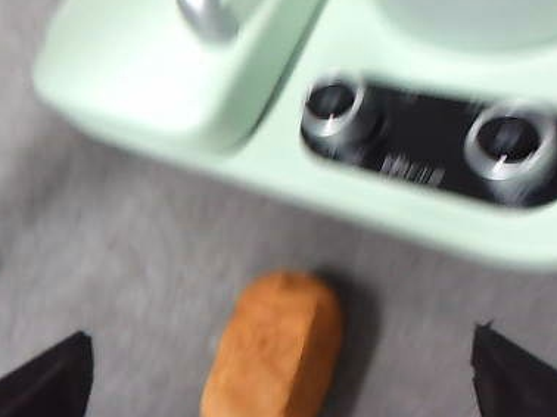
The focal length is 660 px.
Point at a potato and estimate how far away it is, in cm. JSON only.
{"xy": [280, 342], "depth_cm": 30.7}
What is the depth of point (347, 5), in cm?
35.9
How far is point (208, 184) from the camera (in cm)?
42.9
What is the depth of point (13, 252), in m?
0.49
